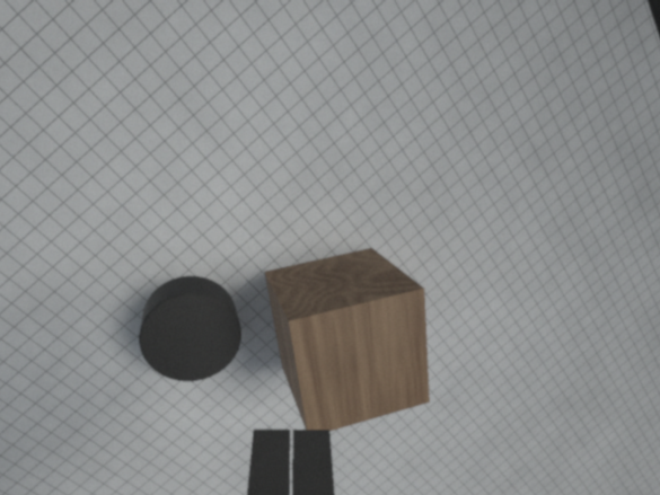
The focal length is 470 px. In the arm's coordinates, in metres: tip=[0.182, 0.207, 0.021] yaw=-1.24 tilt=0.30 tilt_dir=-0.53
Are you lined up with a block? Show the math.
Block: at (350, 337)
Going straight down, the gripper lands at: (243, 296)
Offset right in the image ≈ 0.037 m
Offset up in the image ≈ 0.003 m
Image right, in the arm's axes = (cos(yaw), sin(yaw)) = (cos(-1.24), sin(-1.24)) = (0.325, -0.946)
Image up, in the arm's axes = (-sin(yaw), cos(yaw)) = (0.946, 0.325)
Move = offset right * image right + offset up * image up = 0.037 * (0.325, -0.946) + 0.003 * (0.946, 0.325) = (0.015, -0.034) m
Goal = tip + move = (0.182, 0.207) + (0.015, -0.034) = (0.197, 0.173) m
Distance to move = sqrt(0.015^2 + (-0.034)^2) = 0.037 m
Lined up (within 0.02 m)? 0.037 >= 0.02, so no
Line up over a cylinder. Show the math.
Cylinder: at (190, 329)
Going straight down, the gripper lands at: (243, 296)
Offset right in the image ≈ -0.028 m
Offset up in the image ≈ -0.004 m
Image right, in the arm's axes = (cos(yaw), sin(yaw)) = (cos(-1.24), sin(-1.24)) = (0.325, -0.946)
Image up, in the arm's axes = (-sin(yaw), cos(yaw)) = (0.946, 0.325)
Move = offset right * image right + offset up * image up = -0.028 * (0.325, -0.946) + (-0.004) * (0.946, 0.325) = (-0.013, 0.025) m
Goal = tip + move = (0.182, 0.207) + (-0.013, 0.025) = (0.169, 0.232) m
Distance to move = sqrt((-0.013)^2 + 0.025^2) = 0.028 m
Lined up to begin with (within 0.02 m)? 0.028 >= 0.02, so no
